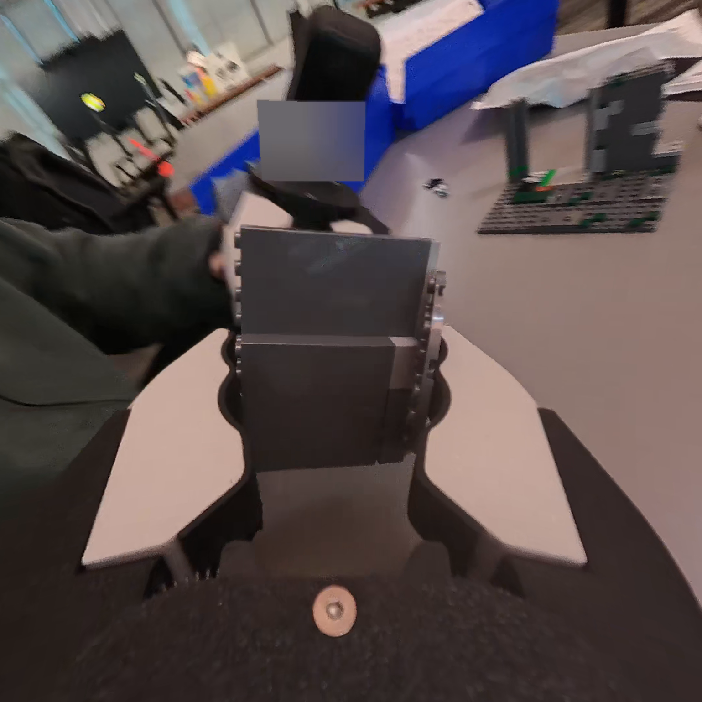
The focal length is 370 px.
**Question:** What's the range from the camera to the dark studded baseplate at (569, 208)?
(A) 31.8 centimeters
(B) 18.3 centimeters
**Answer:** A

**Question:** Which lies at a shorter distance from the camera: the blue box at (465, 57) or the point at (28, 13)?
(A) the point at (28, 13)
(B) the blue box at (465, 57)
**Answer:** B

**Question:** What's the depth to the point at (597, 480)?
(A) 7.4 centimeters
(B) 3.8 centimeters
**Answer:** A

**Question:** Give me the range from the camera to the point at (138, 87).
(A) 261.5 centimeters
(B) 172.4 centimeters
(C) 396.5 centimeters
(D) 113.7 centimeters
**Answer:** C

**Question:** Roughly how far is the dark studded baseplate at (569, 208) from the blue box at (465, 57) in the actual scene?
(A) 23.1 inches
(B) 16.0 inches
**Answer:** B

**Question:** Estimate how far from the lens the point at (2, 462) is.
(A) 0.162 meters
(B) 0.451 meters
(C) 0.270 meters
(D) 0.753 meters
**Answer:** A

